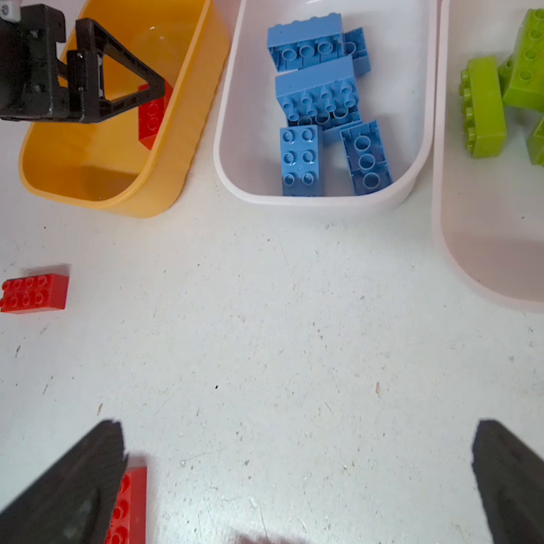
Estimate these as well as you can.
<question>Hey, if I want the gripper to keep clear of the blue studded plastic brick at (305,42), should it head down or up in the picture?</question>
<answer>down</answer>
<question>Is the yellow tub at (88,166) to be moved right or left in the image to line up with the gripper, which stays still?</question>
<answer>right</answer>
<question>Measured from the blue studded plastic brick at (305,42), is the yellow tub at (88,166) up or down in the camera frame?</question>
<answer>down</answer>
<question>Given the blue studded plastic brick at (305,42), is the yellow tub at (88,166) left or right of it in the image?</question>
<answer>left</answer>
